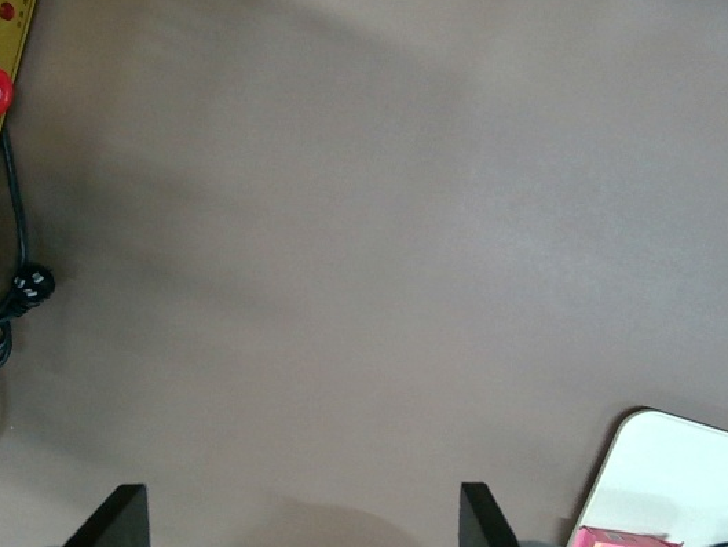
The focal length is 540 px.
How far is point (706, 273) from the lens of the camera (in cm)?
50.5

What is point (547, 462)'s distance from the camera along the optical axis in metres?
0.53

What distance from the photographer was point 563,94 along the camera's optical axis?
0.49 meters

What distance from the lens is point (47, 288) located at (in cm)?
50.4

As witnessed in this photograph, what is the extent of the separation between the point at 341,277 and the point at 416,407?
5.89 inches

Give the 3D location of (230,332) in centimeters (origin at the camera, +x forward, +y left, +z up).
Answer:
(52.4, 13.1, -5.9)

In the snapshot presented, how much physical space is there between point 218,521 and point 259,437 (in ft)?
0.35

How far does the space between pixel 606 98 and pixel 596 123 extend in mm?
23

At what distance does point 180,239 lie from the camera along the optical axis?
51.3cm

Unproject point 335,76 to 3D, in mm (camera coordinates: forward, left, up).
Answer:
(493, 26, 178)

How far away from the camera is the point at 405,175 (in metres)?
0.50

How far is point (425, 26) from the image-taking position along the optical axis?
1.591 feet

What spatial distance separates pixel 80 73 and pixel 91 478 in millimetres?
402

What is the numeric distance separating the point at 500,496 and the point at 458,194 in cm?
33.3

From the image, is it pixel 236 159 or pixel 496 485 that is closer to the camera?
pixel 236 159

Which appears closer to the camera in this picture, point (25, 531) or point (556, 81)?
point (556, 81)

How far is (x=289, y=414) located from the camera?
533 millimetres

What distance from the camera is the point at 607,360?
51.7cm

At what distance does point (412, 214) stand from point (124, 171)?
10.76 inches

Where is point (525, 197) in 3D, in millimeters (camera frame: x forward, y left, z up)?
(502, -151, 70)
